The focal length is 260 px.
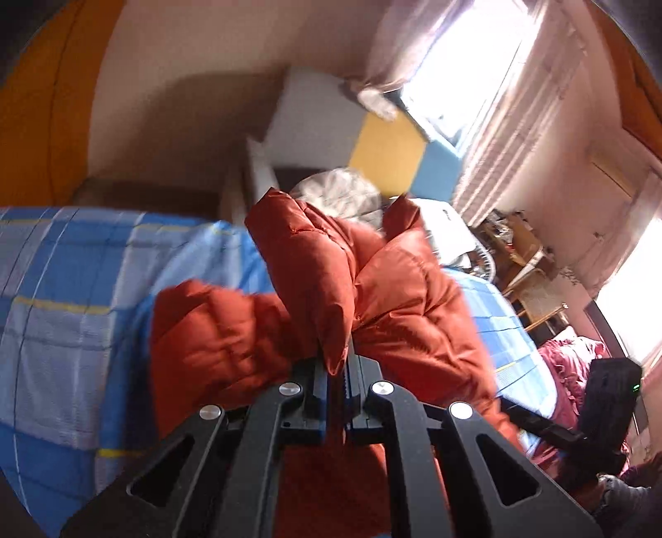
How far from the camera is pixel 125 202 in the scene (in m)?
0.93

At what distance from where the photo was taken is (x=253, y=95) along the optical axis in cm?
93.6

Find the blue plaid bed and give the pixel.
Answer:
[70,290]

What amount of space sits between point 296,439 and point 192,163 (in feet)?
4.52

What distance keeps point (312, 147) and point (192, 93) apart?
0.67 m

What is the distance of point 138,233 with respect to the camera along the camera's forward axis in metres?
0.29

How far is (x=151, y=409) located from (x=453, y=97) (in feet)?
6.20

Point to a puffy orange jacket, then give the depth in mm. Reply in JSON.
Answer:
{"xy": [398, 307], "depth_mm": 146}

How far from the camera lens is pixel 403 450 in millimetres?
47

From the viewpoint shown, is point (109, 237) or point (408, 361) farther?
point (109, 237)

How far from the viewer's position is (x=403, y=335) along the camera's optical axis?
0.14 meters

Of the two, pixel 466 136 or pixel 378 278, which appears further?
pixel 466 136

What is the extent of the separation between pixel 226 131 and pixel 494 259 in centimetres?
211.4

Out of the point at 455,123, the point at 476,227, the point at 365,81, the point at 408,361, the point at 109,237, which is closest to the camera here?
the point at 408,361

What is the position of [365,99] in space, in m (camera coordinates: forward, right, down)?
(0.876, 0.155, -0.750)

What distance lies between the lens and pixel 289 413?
0.225ft

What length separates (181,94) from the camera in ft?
2.65

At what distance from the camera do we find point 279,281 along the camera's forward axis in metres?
0.11

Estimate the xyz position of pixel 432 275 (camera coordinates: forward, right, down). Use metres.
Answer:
(0.168, 0.072, -0.002)
